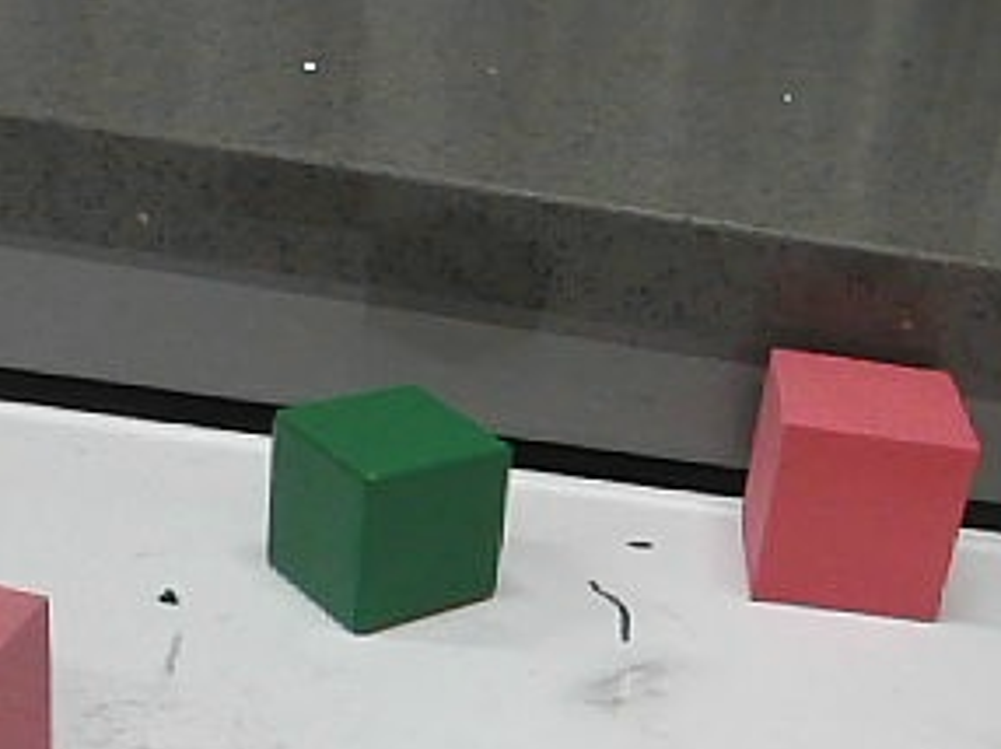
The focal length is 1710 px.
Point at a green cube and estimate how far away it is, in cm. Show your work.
Location: (386, 523)
Edges: (269, 504), (503, 514)
Span in pixels = √((503 − 269)² + (514 − 504)²) = 234 px
True span ≈ 6.5 cm
Distance = focal length × true span / span in pixels = 1710 × 6.5 / 234 = 47.5 cm
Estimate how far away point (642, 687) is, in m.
0.472
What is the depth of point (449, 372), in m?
0.571
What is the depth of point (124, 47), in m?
0.609
